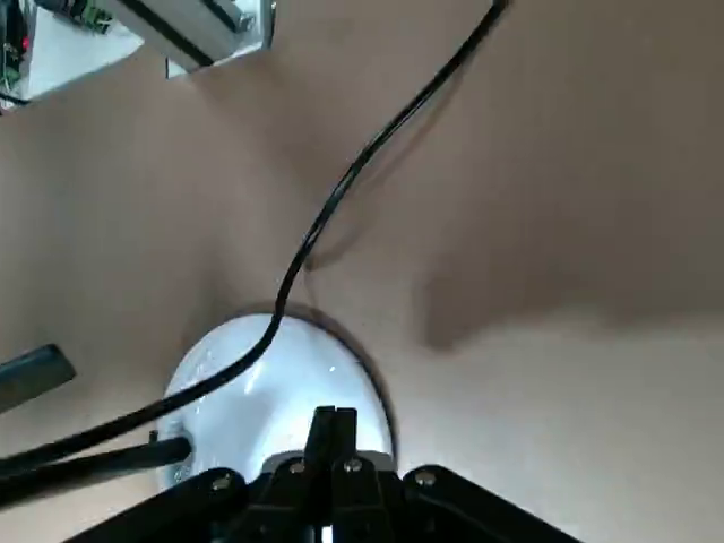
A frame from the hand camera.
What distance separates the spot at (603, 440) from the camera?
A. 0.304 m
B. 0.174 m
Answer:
B.
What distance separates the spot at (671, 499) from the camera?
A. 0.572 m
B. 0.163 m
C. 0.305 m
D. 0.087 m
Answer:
B.
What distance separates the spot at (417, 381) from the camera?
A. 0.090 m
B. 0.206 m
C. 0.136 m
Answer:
B.
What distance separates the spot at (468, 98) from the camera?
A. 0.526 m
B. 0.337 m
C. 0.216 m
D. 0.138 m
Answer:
C.
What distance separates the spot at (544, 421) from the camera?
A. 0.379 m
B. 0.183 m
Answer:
B.
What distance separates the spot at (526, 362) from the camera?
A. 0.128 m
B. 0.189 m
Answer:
B.
